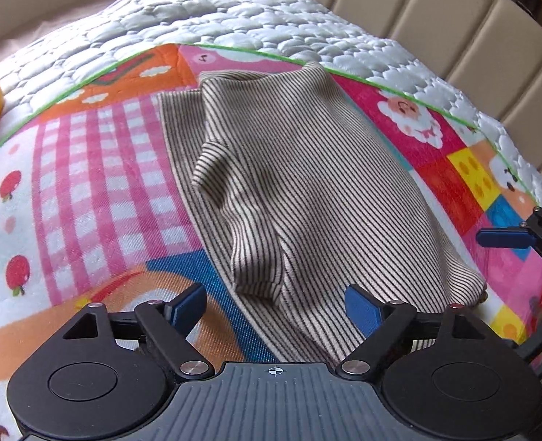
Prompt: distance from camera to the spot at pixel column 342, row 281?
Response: About 16.0 cm

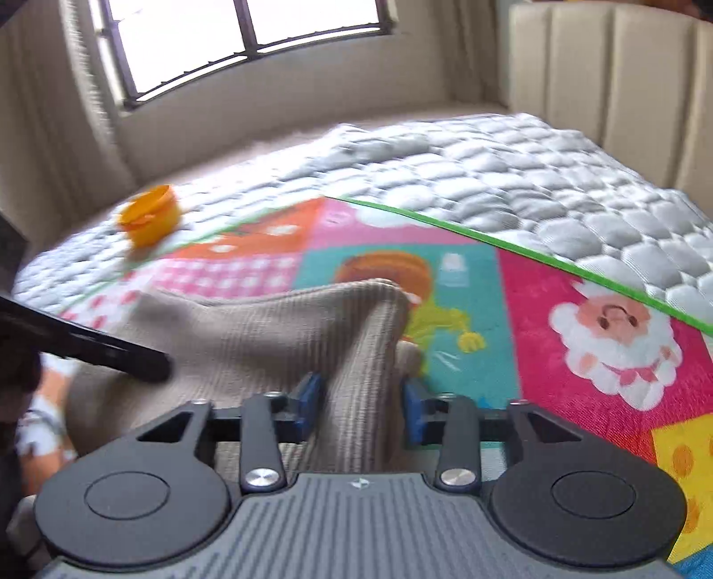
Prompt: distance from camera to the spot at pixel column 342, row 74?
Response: About 123.4 cm

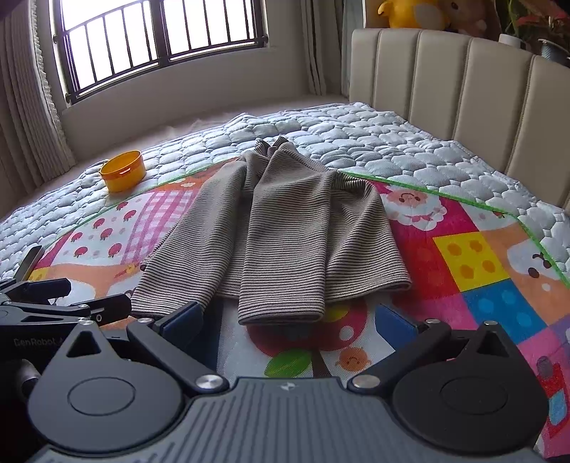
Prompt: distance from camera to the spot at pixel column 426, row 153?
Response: About 54.5 cm

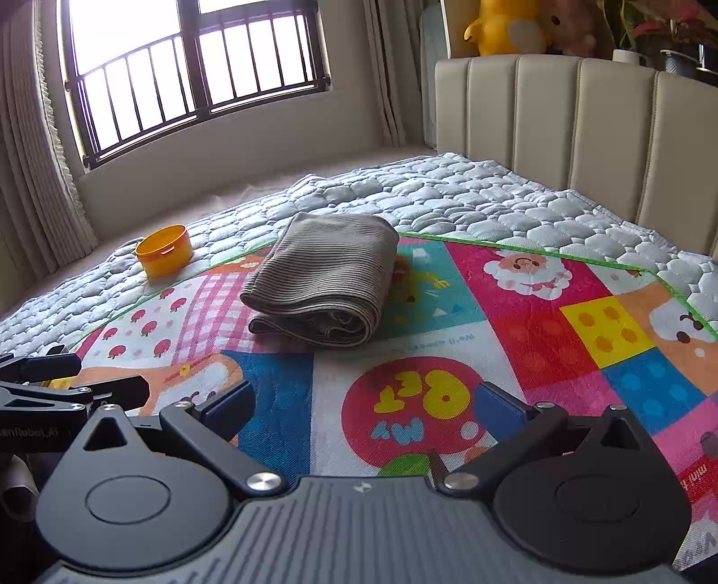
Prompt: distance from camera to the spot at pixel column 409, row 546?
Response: About 4.1 cm

